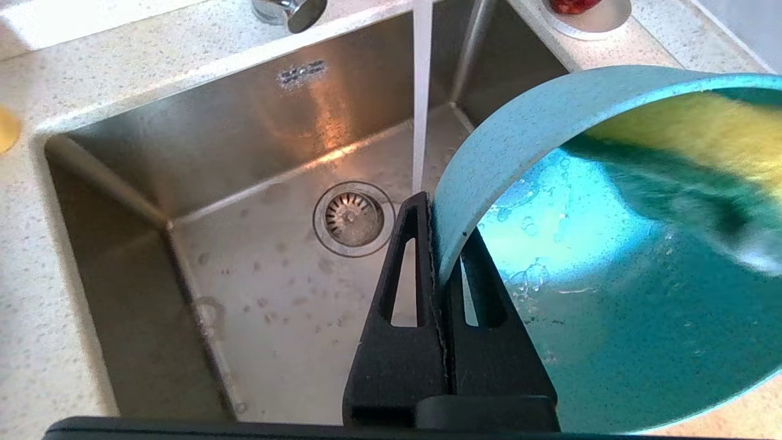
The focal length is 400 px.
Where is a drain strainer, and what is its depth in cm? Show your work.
Location: (354, 208)
Edges: (346, 256), (359, 181)
Size in pixels = sqrt((359 - 346)^2 + (256 - 181)^2) = 76 px
Actual size: about 11.4 cm
Depth = focal length * actual size / size in pixels = 400 * 11.4 / 76 = 60.0 cm
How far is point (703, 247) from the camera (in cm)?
14.7
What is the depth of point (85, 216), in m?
0.358
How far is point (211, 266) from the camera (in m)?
0.536
